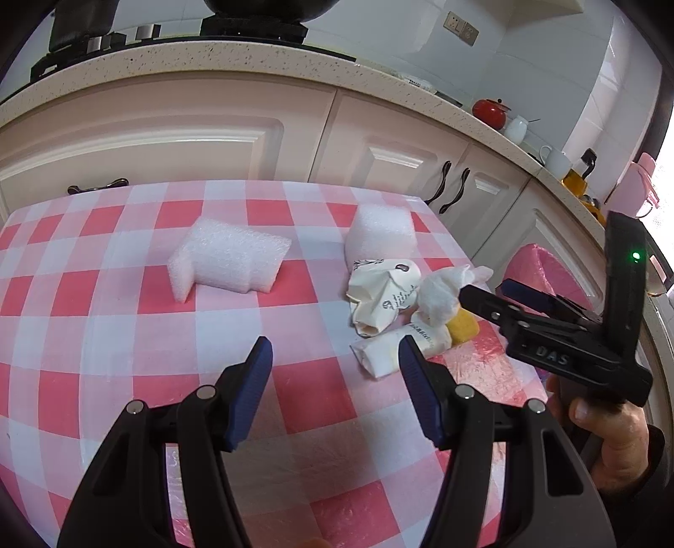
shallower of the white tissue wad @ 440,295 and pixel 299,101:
white tissue wad @ 440,295
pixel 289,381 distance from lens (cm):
18.7
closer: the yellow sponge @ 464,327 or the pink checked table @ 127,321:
pink checked table
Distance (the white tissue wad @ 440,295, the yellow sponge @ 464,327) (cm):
5.5
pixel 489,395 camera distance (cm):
22.9
